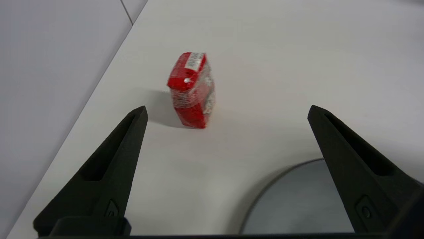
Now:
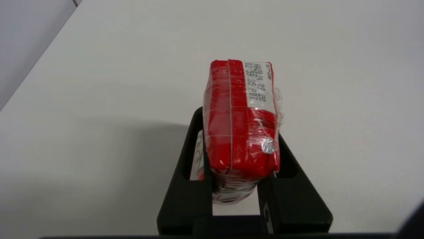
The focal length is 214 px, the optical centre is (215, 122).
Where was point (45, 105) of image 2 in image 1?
[123, 83]
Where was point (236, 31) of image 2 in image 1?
[234, 36]
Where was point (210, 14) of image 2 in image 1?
[218, 26]
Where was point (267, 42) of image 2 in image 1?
[253, 43]
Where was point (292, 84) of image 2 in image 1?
[266, 68]
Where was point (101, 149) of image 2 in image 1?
[152, 104]
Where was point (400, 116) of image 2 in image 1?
[336, 87]
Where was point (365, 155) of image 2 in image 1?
[305, 109]
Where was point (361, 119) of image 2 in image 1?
[308, 89]
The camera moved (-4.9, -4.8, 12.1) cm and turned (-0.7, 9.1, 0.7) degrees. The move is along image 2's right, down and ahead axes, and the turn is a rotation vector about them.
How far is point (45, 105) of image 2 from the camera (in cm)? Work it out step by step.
Same point in image 1: (123, 83)
Lens distortion: small
Without the rotation = (123, 83) rotated by (0.7, -9.1, -0.7) degrees = (79, 78)
Parallax in x = 79 − 45 = 34 px
Pixels from centre = 79 − 215 = -136 px
Depth = (focal length × move right − pixels from centre × move ahead) ÷ parallax = (214 × (-4.9) − (-136) × 12.1) ÷ 34 = (-1048.6 − (-1645.6)) ÷ 34 = 597 ÷ 34 = 17.6 cm
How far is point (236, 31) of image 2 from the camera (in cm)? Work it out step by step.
Same point in image 1: (234, 36)
Lens distortion: small
Without the rotation = (234, 36) rotated by (0.7, -9.1, -0.7) degrees = (199, 33)
Parallax in x = 199 − 236 = -37 px
Pixels from centre = 199 − 215 = -16 px
Depth = (focal length × move right − pixels from centre × move ahead) ÷ parallax = (214 × (-4.9) − (-16) × 12.1) ÷ (-37) = (-1048.6 − (-193.6)) ÷ (-37) = -855 ÷ (-37) = 23.1 cm
